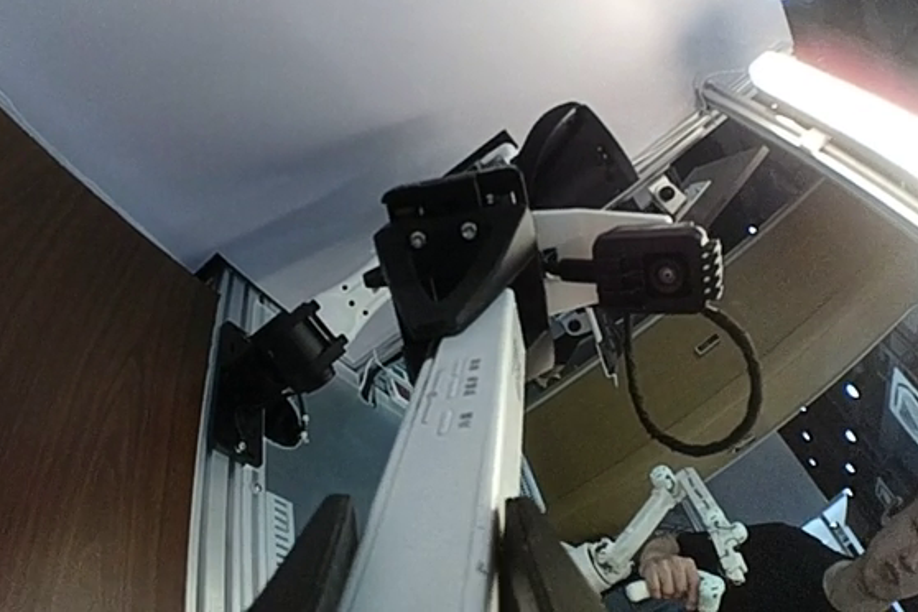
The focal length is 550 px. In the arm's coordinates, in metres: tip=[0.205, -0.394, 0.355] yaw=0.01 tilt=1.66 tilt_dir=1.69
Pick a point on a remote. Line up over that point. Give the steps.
Remote: pixel (449, 481)
Going straight down, the gripper lands at: (428, 521)
Gap right in the image ≈ 0.000 m
Gap up in the image ≈ 0.006 m
Image right, in the arm's axes = (cos(yaw), sin(yaw)) = (cos(0.01), sin(0.01)) = (1.000, 0.010)
Image up, in the arm's axes = (-sin(yaw), cos(yaw)) = (-0.010, 1.000)
Move = gap right · image right + gap up · image up = 0.000 · (1.000, 0.010) + 0.006 · (-0.010, 1.000) = (0.000, 0.006) m
Target = tip + move = (0.205, -0.394) + (0.000, 0.006) = (0.205, -0.388) m
Length of the move = √(0.000² + 0.006²) = 0.006 m
Lined up already (within 0.02 m)? 0.006 < 0.02, so yes
